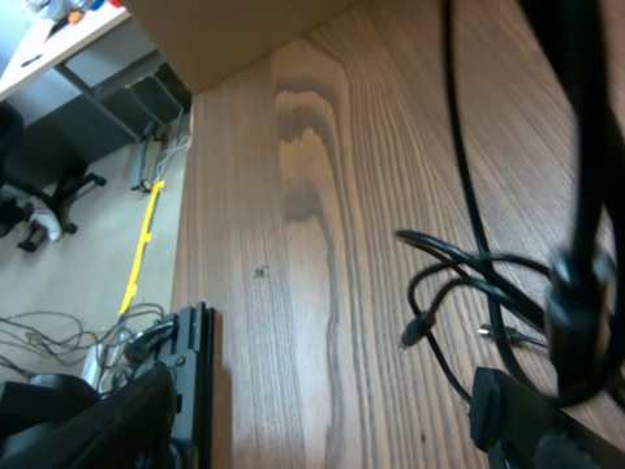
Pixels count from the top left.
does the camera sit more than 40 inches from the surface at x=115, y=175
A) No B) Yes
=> B) Yes
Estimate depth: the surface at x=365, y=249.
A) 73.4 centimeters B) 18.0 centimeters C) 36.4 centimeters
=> C) 36.4 centimeters
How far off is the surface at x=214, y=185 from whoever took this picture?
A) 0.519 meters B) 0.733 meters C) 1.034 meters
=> A) 0.519 meters
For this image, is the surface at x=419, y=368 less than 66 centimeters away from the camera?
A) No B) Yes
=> B) Yes
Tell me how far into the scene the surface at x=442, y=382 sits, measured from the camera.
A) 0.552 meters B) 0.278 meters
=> B) 0.278 meters
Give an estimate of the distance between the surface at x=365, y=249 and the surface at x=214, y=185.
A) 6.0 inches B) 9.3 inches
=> B) 9.3 inches
